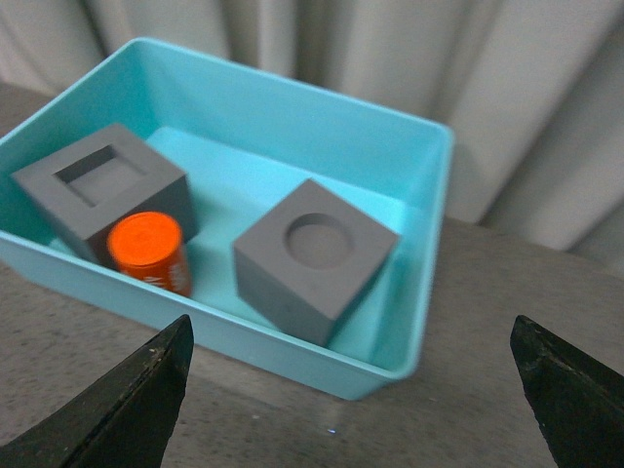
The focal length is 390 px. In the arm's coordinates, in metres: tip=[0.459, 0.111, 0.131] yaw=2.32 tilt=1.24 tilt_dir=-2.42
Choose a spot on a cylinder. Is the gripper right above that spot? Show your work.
Cylinder: at (145, 250)
Where the gripper would land: below the picture
Gap right in the picture ≈ -0.111 m
Gap up in the picture ≈ 0.113 m
Picture right, in the arm's axes = (cos(yaw), sin(yaw)) = (cos(2.32), sin(2.32)) = (-0.681, 0.732)
Picture up, in the arm's axes = (-sin(yaw), cos(yaw)) = (-0.732, -0.681)
Move = gap right * picture right + gap up * picture up = -0.111 * (-0.681, 0.732) + 0.113 * (-0.732, -0.681) = (-0.007, -0.158) m
Target = tip + move = (0.459, 0.111) + (-0.007, -0.158) = (0.452, -0.047) m
Distance to move = sqrt((-0.007)^2 + (-0.158)^2) = 0.158 m
Lined up (within 0.02 m)? 0.158 >= 0.02, so no
